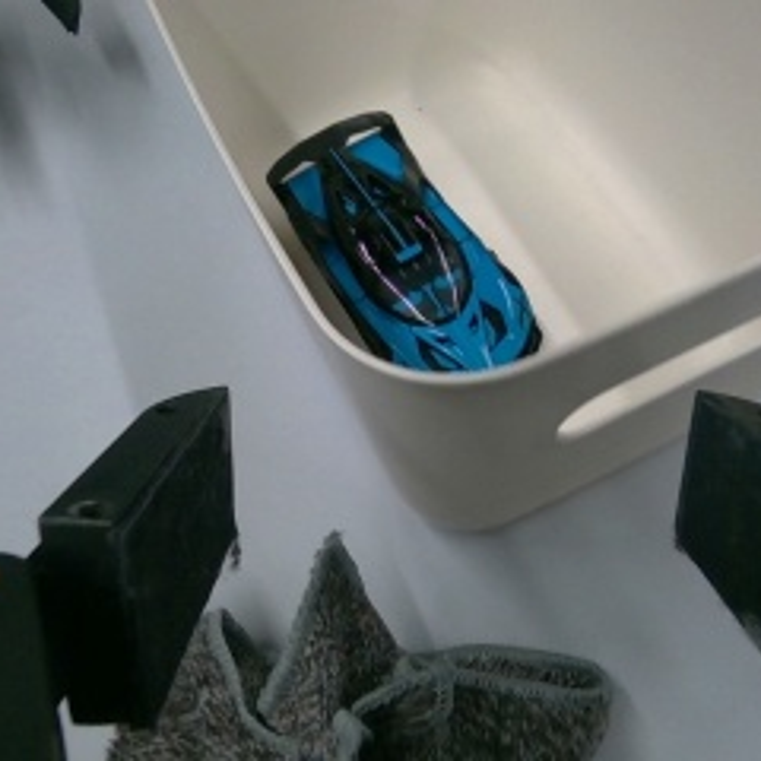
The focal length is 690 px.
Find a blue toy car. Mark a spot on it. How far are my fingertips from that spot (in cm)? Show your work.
Where the fingertips would meet: pixel (444, 420), depth ≈ 11.2 cm
Blue toy car: pixel (432, 299), depth ≈ 28.9 cm
Ahead = object depth − fingertip depth = 28.9 − 11.2 = 17.7 cm
Right of the fingertips ≈ 0.9 cm
Down from the fingertips ≈ -4.0 cm
Distance = √(ahead² + right² + down²) = √(17.7² + 0.9² + (-4.0)²) = 18.2 cm
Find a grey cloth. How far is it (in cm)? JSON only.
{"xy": [353, 699], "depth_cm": 20.5}
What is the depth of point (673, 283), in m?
0.31
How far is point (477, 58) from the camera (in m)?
0.40
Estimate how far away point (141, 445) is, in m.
0.08
